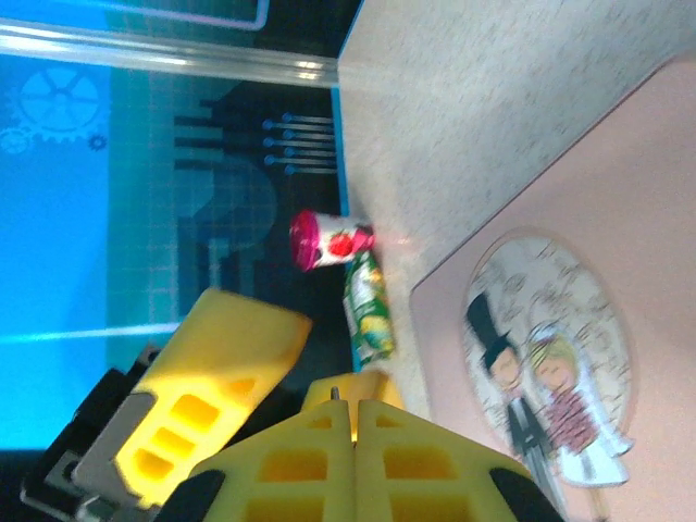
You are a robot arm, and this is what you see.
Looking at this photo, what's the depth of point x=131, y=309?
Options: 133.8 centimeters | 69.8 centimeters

69.8 centimeters

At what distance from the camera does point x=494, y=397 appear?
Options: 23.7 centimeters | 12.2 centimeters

23.7 centimeters

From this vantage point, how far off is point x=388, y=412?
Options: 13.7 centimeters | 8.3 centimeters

8.3 centimeters

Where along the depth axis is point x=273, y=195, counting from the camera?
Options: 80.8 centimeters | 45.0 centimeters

80.8 centimeters

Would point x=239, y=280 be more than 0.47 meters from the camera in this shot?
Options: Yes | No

Yes

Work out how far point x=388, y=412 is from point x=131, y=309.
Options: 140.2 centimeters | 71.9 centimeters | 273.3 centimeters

71.9 centimeters

